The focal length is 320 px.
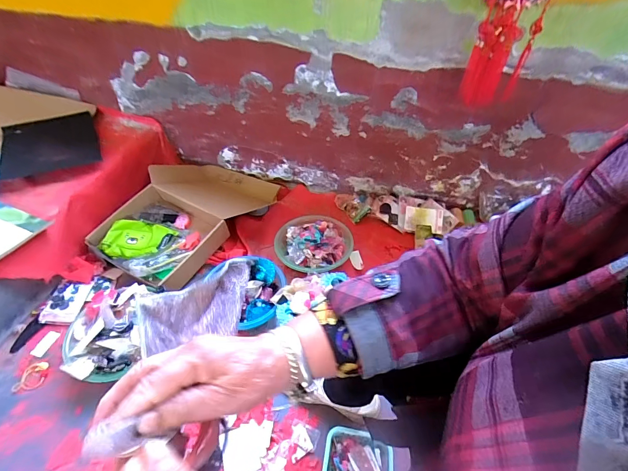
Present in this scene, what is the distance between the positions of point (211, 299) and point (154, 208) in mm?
859

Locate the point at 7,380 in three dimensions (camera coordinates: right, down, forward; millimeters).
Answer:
(-710, 335, 759)

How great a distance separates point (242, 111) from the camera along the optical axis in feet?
3.84

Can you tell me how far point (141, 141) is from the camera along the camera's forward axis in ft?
3.80

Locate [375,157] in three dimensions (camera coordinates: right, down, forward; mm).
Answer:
(220, -276, 1141)

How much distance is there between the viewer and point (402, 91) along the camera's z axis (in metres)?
0.96

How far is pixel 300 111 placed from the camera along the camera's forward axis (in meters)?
1.09

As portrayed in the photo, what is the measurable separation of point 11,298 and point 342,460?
34.74 inches

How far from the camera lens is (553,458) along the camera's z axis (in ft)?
0.56

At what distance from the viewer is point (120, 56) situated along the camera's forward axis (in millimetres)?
1146

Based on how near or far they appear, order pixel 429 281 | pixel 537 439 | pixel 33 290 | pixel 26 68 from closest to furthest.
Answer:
1. pixel 537 439
2. pixel 429 281
3. pixel 33 290
4. pixel 26 68

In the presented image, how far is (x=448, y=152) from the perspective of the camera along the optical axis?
1062 millimetres

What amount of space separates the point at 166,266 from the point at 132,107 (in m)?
0.74

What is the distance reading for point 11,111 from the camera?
126.9cm

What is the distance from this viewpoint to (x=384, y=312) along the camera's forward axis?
11.45 inches

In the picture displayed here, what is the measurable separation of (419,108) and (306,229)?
51.1cm

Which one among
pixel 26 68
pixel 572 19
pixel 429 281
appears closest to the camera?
pixel 429 281

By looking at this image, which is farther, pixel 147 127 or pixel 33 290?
pixel 147 127

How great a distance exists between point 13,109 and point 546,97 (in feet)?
6.16

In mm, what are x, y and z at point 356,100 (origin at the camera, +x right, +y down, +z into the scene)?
(136, -430, 1021)

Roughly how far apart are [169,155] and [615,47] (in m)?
1.43

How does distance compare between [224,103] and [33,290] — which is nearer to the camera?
[33,290]

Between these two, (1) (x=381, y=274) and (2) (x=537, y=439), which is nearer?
(2) (x=537, y=439)
